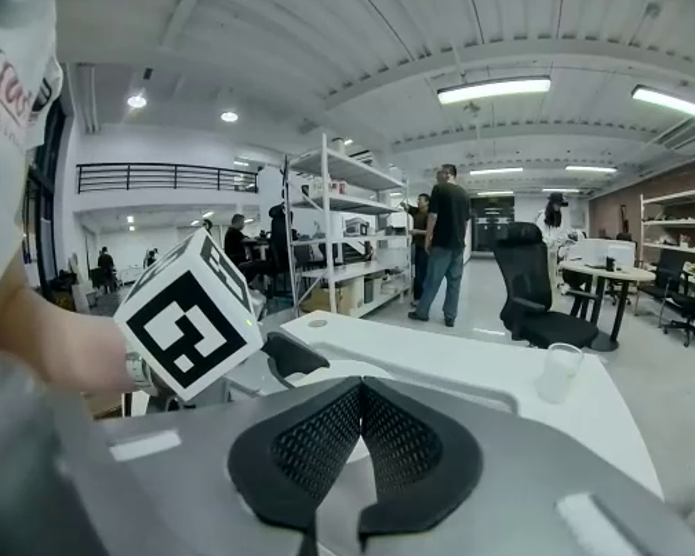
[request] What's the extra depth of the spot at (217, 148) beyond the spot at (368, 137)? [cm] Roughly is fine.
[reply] 234 centimetres.
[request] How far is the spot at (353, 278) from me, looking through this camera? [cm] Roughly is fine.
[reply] 172 centimetres.
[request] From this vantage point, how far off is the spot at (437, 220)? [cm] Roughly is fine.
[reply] 153 centimetres.
